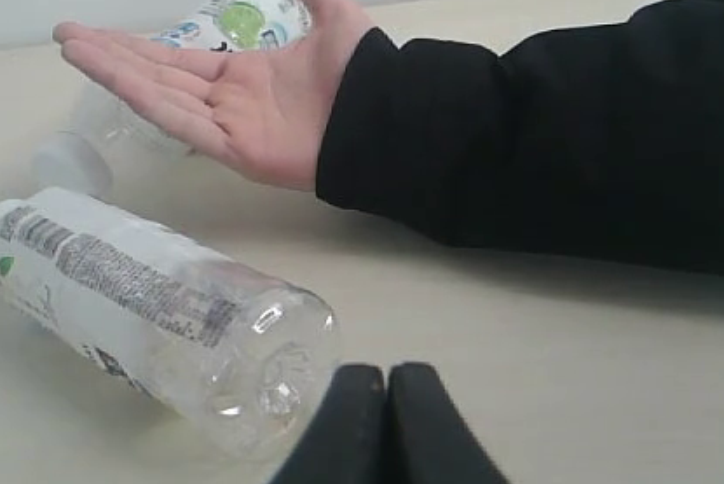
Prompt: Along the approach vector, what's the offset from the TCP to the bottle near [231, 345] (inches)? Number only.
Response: 6

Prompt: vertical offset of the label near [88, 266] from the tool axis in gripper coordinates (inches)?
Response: 3 down

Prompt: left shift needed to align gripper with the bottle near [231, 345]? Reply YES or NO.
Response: YES.

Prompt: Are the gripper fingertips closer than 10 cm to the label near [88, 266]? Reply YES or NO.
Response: NO.

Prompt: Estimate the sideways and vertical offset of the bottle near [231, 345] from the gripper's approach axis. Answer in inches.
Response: 2 left, then 3 down

